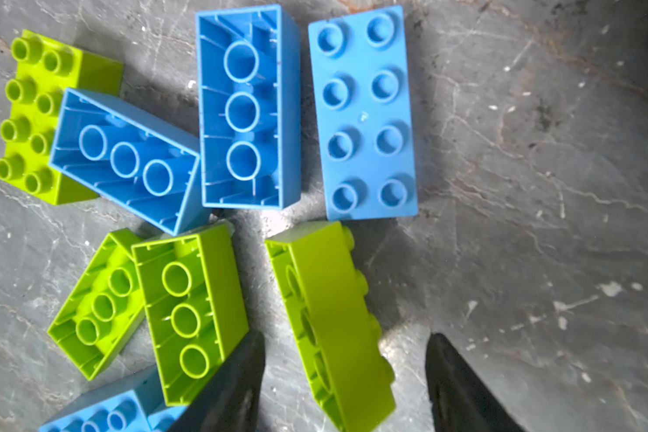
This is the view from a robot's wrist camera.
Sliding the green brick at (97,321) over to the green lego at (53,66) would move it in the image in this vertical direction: up.
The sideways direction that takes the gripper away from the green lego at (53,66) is right.
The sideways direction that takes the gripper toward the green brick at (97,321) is left.
